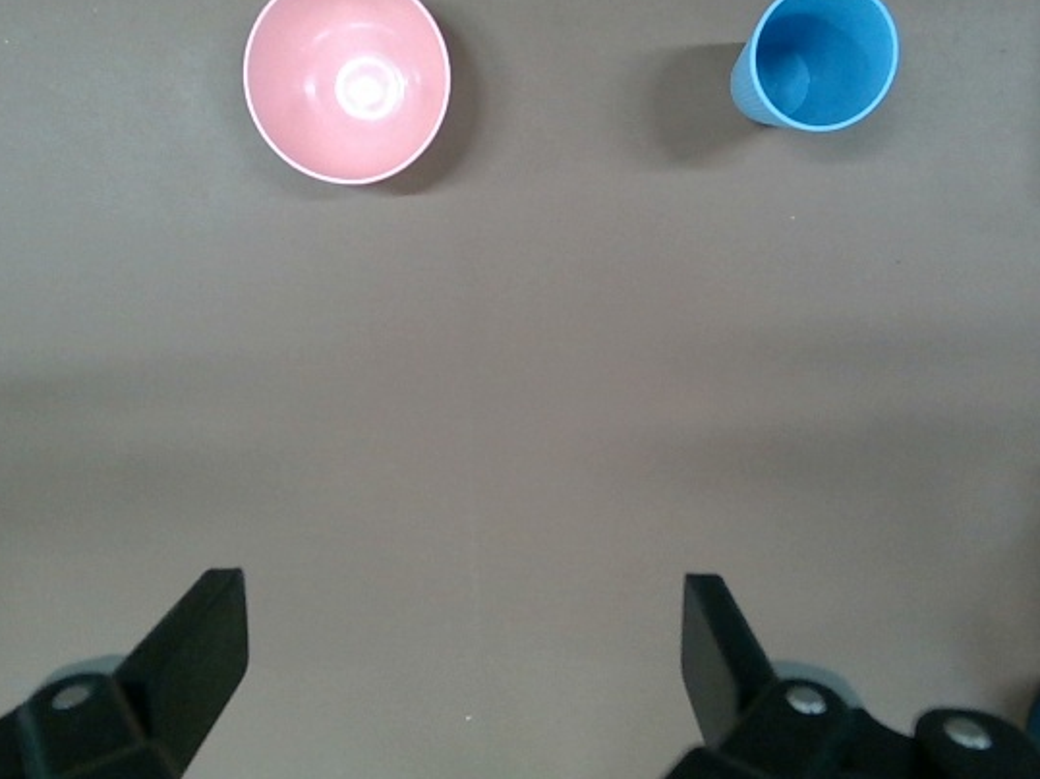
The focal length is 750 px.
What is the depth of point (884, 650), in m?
0.586
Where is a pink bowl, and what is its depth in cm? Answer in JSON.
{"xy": [345, 76], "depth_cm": 52.7}
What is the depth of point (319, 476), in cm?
58.3
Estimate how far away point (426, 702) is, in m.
0.611
